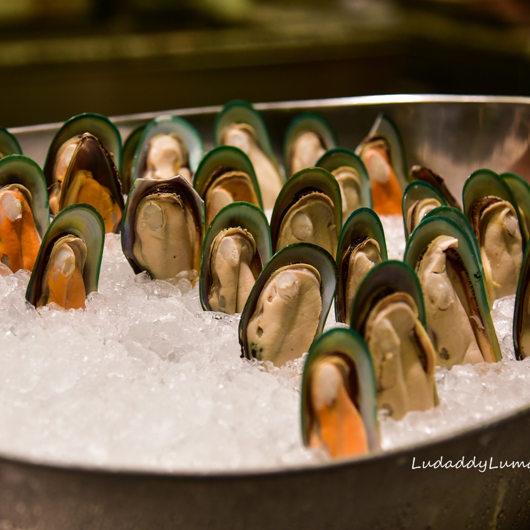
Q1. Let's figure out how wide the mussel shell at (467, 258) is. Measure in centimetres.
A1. 5.2

